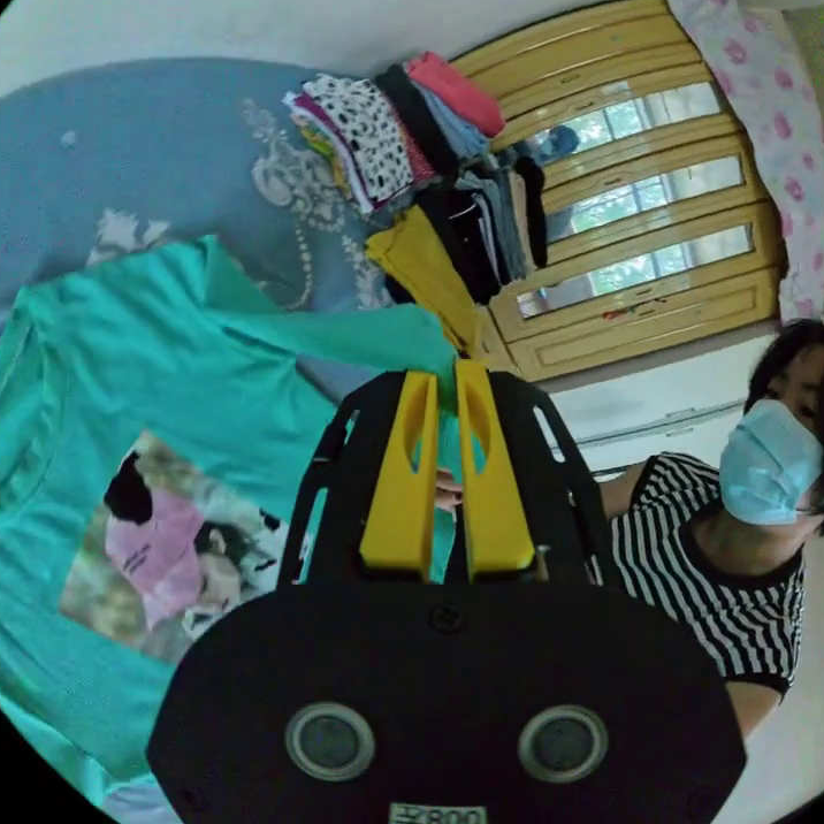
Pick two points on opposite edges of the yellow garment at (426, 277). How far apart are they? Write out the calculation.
Physical size ~ 46.2 cm
Endpoints: (392, 228), (473, 344)
Apparent size = sqrt((473 - 392)**2 + (344 - 228)**2) = 141 px
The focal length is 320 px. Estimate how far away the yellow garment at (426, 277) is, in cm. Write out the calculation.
Distance from the camera = focal length * physical size / apparent size = 320 * 46.2 / 141 = 104.9 cm
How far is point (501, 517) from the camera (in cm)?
7.1
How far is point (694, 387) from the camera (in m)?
2.179
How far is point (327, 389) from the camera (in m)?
0.651
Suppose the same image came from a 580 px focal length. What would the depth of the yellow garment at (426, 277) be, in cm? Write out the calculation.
Distance from the camera = focal length * physical size / apparent size = 580 * 46.2 / 141 = 190.0 cm
